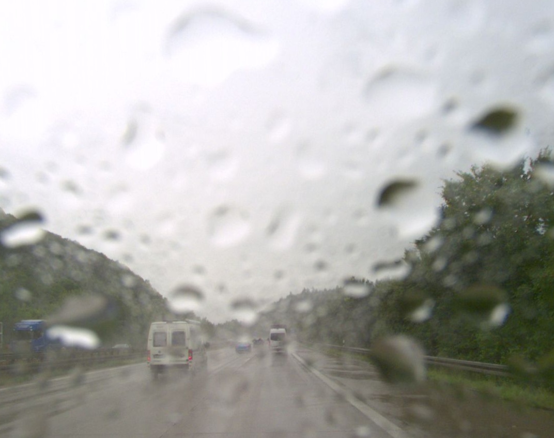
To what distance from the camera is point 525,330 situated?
19.1m

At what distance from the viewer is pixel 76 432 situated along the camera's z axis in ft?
26.6

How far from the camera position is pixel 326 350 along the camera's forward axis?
5340 cm

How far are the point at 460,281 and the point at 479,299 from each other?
1308mm

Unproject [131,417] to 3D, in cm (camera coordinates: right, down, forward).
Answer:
(-304, 400, 969)

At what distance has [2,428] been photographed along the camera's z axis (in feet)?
28.4

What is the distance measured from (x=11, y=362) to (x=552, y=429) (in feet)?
67.7

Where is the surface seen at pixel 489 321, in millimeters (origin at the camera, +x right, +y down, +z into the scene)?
(9692, 4673, 22734)

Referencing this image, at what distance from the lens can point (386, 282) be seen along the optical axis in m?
43.9

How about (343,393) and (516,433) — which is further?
(343,393)

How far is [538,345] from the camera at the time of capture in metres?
18.6

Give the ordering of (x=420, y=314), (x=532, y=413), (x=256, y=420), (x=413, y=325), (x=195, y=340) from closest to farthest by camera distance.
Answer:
1. (x=256, y=420)
2. (x=532, y=413)
3. (x=195, y=340)
4. (x=420, y=314)
5. (x=413, y=325)

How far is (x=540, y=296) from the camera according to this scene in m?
17.0

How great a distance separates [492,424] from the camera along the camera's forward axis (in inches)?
338

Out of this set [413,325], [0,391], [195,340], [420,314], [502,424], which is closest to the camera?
[502,424]

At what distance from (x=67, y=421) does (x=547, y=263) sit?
1876 cm

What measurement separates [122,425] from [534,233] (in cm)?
2153

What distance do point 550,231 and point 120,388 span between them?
17.5 m

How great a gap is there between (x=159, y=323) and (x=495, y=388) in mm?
12654

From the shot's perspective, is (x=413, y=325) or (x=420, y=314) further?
(x=413, y=325)

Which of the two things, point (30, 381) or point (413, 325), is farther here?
point (413, 325)

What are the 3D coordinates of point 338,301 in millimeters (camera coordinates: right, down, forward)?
(8709, 11767, 71240)

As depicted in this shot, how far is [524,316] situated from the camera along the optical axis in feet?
64.2
